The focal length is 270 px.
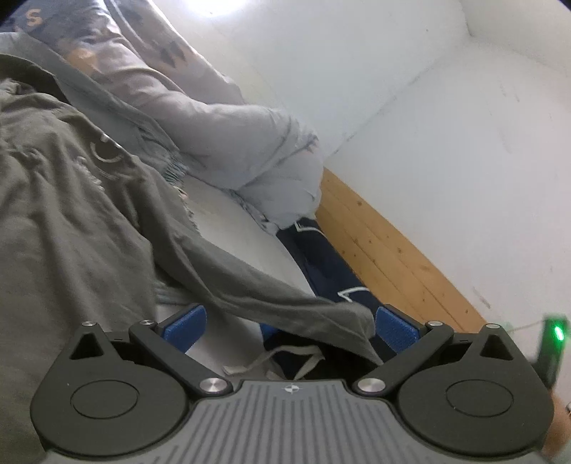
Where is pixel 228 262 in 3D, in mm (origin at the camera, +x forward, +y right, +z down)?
(310, -76, 19)

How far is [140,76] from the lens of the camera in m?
0.426

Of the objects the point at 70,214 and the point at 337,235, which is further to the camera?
the point at 337,235

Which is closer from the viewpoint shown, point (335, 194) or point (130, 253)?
point (130, 253)

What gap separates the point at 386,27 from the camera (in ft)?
3.767

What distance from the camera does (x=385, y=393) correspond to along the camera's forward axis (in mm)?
58

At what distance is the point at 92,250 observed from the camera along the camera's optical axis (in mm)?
180

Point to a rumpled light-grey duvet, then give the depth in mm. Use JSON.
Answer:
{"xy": [232, 136], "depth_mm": 672}

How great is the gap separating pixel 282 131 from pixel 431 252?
0.804 metres

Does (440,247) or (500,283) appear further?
(440,247)

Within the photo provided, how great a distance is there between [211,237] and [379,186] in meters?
1.084

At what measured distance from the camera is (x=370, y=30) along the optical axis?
113.4 cm

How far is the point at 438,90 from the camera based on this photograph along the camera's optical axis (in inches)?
52.82

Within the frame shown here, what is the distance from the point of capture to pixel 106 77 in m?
0.360

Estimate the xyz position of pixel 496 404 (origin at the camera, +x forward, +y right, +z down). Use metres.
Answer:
(0.042, 0.049, 0.039)

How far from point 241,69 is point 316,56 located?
1.363 feet

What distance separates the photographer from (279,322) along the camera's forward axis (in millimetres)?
294

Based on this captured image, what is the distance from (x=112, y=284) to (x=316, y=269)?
85.2 cm
